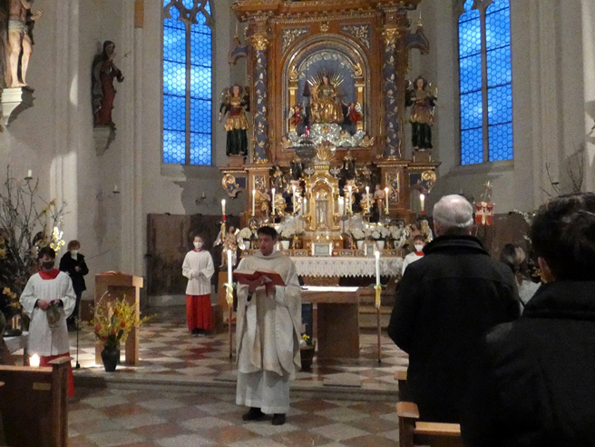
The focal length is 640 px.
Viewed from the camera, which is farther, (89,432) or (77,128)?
(77,128)

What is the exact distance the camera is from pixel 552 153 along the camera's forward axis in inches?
537

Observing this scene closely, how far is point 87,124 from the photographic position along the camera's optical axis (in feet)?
44.5

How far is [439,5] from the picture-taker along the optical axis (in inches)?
662

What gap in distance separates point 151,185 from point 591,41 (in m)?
10.2

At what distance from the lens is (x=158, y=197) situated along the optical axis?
15927 millimetres

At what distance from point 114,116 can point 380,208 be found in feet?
21.5

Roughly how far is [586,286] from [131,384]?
20.7ft

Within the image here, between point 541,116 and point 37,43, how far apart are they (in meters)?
10.5

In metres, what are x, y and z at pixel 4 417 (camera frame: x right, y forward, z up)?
(-1.98, 4.30, -1.31)

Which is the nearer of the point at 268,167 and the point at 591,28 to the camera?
the point at 591,28

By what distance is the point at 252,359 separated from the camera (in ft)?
18.4

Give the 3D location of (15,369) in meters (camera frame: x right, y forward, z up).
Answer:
(-1.89, 4.25, -0.98)

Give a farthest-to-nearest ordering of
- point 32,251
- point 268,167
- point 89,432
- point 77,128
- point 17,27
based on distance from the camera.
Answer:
point 268,167 → point 77,128 → point 17,27 → point 32,251 → point 89,432

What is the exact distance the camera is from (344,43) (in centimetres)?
1538

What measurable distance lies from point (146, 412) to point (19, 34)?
23.8ft

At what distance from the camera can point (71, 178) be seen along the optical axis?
12363 millimetres

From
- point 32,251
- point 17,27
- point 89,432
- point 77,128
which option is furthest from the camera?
point 77,128

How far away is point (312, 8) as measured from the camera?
1533 centimetres

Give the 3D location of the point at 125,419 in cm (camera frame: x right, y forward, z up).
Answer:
(-155, 573, -176)

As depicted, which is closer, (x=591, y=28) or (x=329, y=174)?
(x=591, y=28)

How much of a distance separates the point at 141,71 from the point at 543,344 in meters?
15.4

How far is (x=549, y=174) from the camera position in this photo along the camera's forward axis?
13.5m
